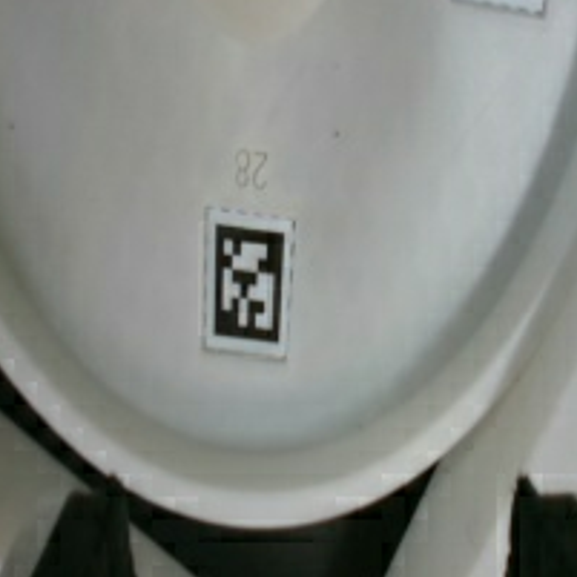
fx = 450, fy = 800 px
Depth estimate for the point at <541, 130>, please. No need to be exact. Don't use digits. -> twelve centimetres
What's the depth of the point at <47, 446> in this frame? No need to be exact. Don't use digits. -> fifteen centimetres
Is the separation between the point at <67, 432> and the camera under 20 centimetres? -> yes
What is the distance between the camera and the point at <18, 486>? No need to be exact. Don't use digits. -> fourteen centimetres
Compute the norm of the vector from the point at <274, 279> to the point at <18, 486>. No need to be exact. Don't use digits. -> nine centimetres
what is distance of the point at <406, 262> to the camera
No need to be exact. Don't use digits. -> thirteen centimetres
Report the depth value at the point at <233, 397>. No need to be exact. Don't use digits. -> fourteen centimetres
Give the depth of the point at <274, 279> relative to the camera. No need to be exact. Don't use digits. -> thirteen centimetres
